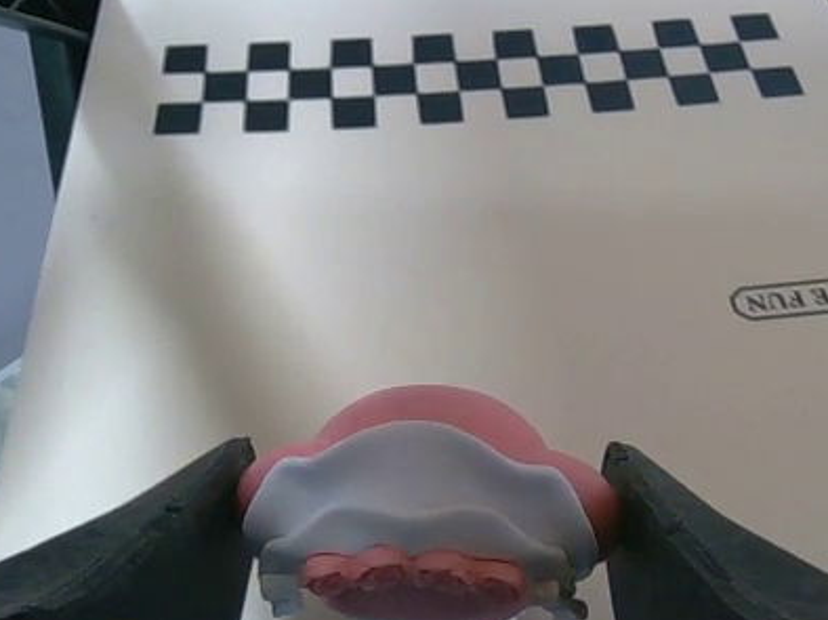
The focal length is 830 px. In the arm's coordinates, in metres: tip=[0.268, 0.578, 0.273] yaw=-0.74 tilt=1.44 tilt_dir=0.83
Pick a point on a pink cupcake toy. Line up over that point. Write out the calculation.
Pink cupcake toy: pixel (425, 520)
Spot straight below the gripper: (428, 463)
Offset right in the picture ~ 0.002 m
Offset up in the picture ~ -0.025 m
Picture right, in the arm's axes = (cos(yaw), sin(yaw)) = (cos(-0.74), sin(-0.74)) = (0.738, -0.674)
Picture up, in the arm's axes = (-sin(yaw), cos(yaw)) = (0.674, 0.738)
Move = offset right * picture right + offset up * picture up = 0.002 * (0.738, -0.674) + (-0.025) * (0.674, 0.738) = (-0.015, -0.020) m
New position = tip + move = (0.268, 0.578) + (-0.015, -0.020) = (0.253, 0.558) m
Distance to move = sqrt((-0.015)**2 + (-0.020)**2) = 0.025 m
Lined up already (within 0.02 m)? 0.025 >= 0.02, so no
